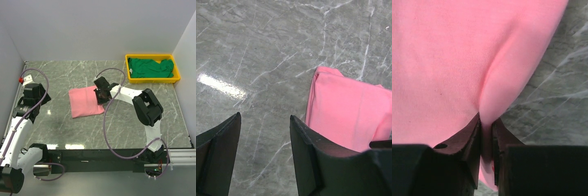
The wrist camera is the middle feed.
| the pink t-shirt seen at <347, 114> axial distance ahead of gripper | 0.132 m |
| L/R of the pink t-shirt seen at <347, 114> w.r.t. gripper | right |
